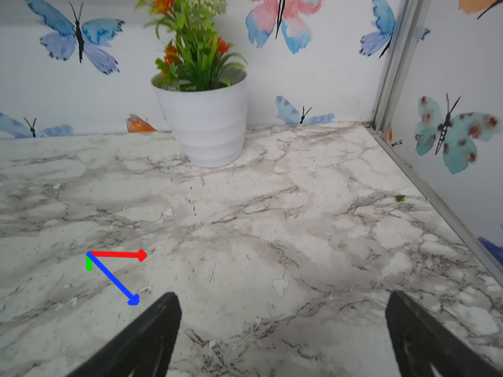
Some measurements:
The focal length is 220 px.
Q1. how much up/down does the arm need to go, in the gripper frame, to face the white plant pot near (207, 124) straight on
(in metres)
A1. Move 0.024 m up.

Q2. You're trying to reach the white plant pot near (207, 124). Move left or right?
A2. Easy: left.

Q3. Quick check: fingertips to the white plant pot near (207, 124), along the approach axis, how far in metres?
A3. About 0.222 m, forward only.

